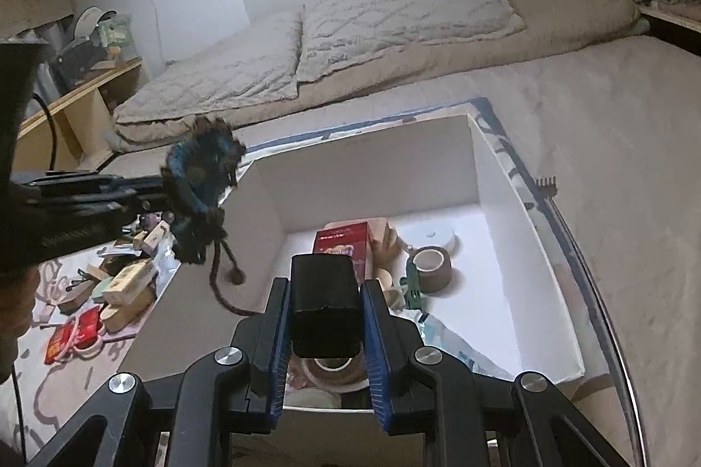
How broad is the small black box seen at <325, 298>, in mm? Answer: Roughly 22 millimetres.
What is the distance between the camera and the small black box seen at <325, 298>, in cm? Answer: Roughly 10.6 centimetres.
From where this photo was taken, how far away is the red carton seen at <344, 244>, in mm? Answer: Roughly 334 millimetres.
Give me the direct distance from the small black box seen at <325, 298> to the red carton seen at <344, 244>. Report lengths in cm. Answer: Roughly 22.9 centimetres.
